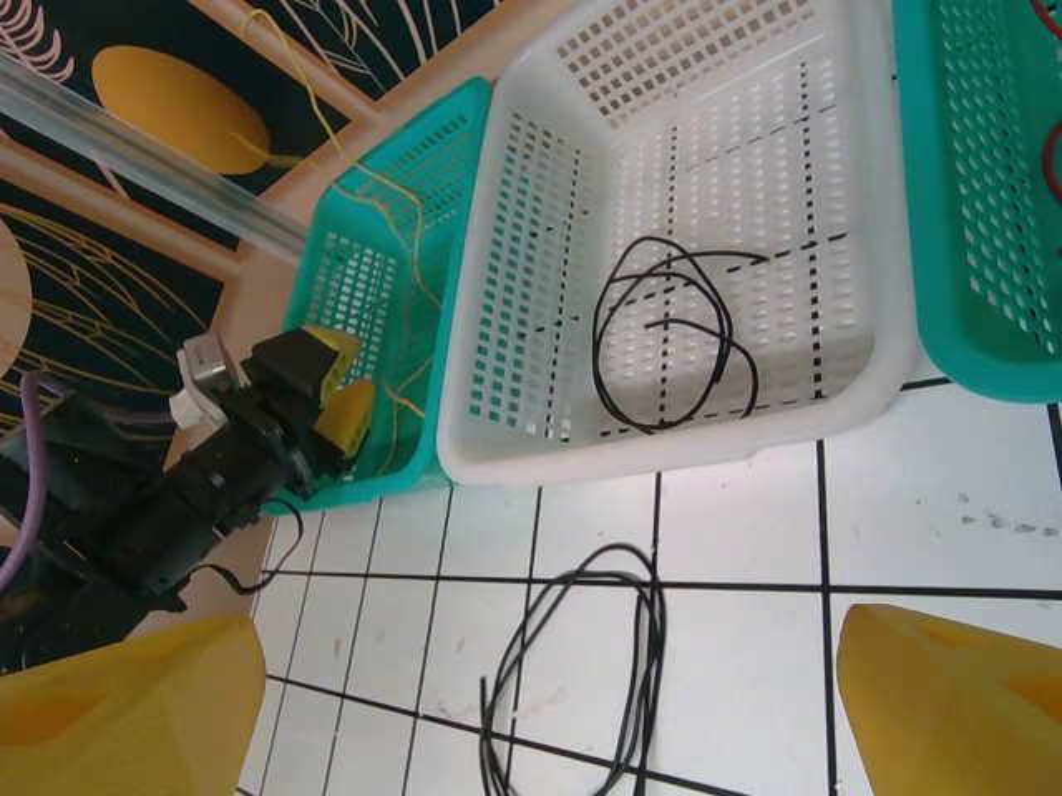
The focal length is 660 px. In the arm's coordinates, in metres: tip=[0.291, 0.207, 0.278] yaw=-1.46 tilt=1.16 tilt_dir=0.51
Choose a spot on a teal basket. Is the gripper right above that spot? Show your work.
Teal basket: pixel (979, 62)
Where the gripper would land: (986, 736)
Gap right in the image ≈ 0.099 m
Gap up in the image ≈ 0.271 m
Image right, in the arm's axes = (cos(yaw), sin(yaw)) = (cos(-1.46), sin(-1.46)) = (0.111, -0.994)
Image up, in the arm's axes = (-sin(yaw), cos(yaw)) = (0.994, 0.111)
Move = gap right * image right + gap up * image up = 0.099 * (0.111, -0.994) + 0.271 * (0.994, 0.111) = (0.280, -0.068) m
Goal = tip + move = (0.291, 0.207) + (0.280, -0.068) = (0.571, 0.139) m
Length of the move = sqrt(0.280^2 + (-0.068)^2) = 0.288 m
Lined up (within 0.02 m)? 0.288 >= 0.02, so no
